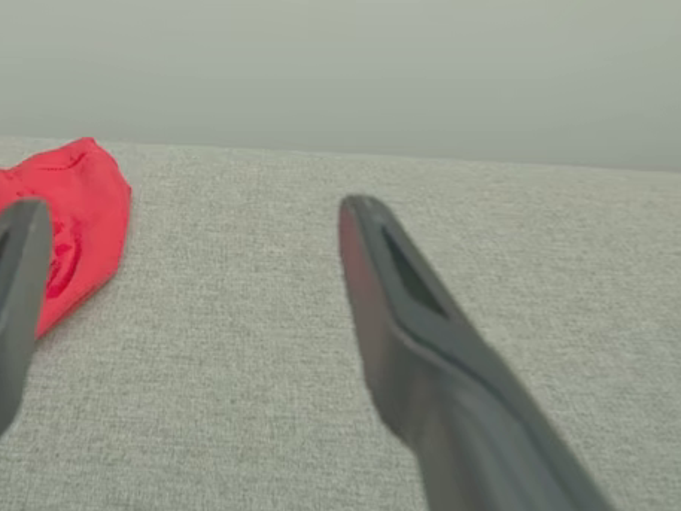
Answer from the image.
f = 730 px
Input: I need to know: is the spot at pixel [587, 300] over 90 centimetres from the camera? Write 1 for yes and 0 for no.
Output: 0
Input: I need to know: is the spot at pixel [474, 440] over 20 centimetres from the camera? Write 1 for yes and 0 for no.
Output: 0
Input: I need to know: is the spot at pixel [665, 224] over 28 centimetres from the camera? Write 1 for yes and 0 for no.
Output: 1
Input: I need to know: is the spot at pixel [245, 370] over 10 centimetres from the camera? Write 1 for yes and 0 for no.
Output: 1
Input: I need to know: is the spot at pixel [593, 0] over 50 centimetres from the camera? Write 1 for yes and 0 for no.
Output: 1
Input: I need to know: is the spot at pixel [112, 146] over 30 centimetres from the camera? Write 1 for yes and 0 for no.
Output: 1
